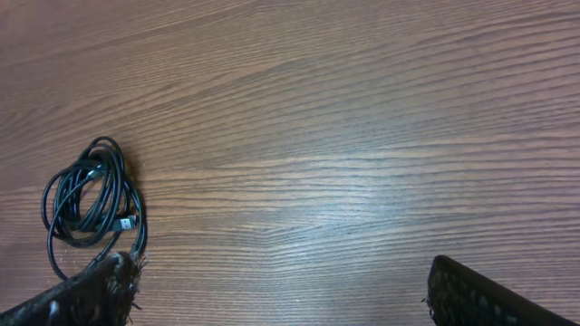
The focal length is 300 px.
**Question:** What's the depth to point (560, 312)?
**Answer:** roughly 22.9 centimetres

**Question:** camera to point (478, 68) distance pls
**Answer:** roughly 29.5 centimetres

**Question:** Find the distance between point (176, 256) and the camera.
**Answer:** roughly 31.7 centimetres

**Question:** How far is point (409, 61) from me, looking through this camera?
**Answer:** roughly 31.4 centimetres

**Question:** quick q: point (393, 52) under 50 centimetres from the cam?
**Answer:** yes

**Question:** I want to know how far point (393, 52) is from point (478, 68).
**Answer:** roughly 8.5 centimetres

